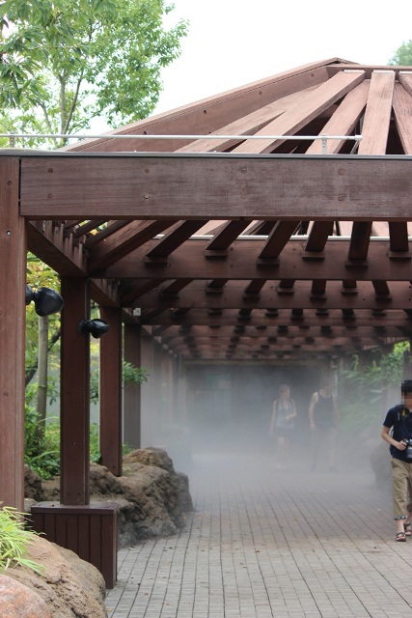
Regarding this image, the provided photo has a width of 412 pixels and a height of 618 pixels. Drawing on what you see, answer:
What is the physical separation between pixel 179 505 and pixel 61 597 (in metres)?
7.86

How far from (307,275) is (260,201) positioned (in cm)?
402

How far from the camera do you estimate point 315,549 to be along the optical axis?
1036 cm

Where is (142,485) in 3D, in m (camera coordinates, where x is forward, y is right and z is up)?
(11.27, -0.71, -1.97)

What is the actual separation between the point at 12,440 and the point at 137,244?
12.0ft

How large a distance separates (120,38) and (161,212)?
36.0 ft

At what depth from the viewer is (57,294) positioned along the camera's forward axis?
25.0 ft

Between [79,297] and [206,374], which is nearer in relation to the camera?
[79,297]

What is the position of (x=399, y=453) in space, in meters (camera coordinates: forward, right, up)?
(10.77, 2.07, -1.54)

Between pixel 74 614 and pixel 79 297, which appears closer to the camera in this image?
pixel 74 614

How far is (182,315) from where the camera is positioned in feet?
50.7

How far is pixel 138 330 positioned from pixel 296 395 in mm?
18305

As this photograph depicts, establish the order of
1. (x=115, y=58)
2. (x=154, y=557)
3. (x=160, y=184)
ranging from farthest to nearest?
1. (x=115, y=58)
2. (x=154, y=557)
3. (x=160, y=184)

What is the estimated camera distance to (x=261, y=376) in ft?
112

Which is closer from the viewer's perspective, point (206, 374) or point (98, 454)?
point (98, 454)

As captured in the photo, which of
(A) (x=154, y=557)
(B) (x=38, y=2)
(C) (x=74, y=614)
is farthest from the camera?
(A) (x=154, y=557)

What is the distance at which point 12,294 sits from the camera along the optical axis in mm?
5922

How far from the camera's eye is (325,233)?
9.38 meters

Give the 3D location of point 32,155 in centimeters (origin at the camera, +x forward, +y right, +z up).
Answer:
(610, -105, 93)

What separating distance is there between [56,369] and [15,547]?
22.8 metres

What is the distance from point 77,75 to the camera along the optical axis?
53.5ft

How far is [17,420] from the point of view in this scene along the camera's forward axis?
19.3 ft

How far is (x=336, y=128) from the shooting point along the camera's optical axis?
25.5 feet
